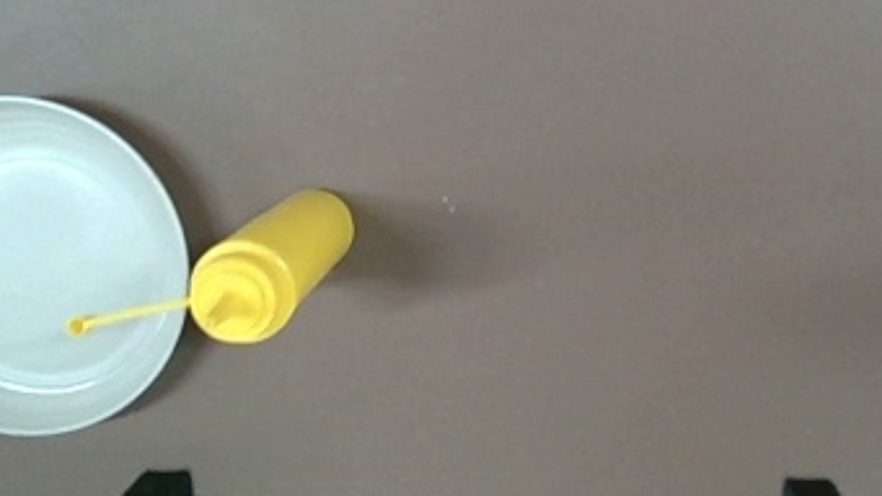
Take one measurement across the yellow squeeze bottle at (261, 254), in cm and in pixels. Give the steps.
Real size ~ 4.3 cm
Opposite edges: (238, 232), (304, 297)
Apparent size = sqrt((304 - 238)**2 + (297 - 232)**2) = 93 px
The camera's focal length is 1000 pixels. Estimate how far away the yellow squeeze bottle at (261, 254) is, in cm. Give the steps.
Distance from the camera = focal length * real size / apparent size = 1000 * 4.3 / 93 = 46.2 cm
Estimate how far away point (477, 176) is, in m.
0.581
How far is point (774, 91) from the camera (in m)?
0.575
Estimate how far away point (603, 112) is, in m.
0.576
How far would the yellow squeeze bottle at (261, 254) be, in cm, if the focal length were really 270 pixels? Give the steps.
Distance from the camera = focal length * real size / apparent size = 270 * 4.3 / 93 = 12.5 cm
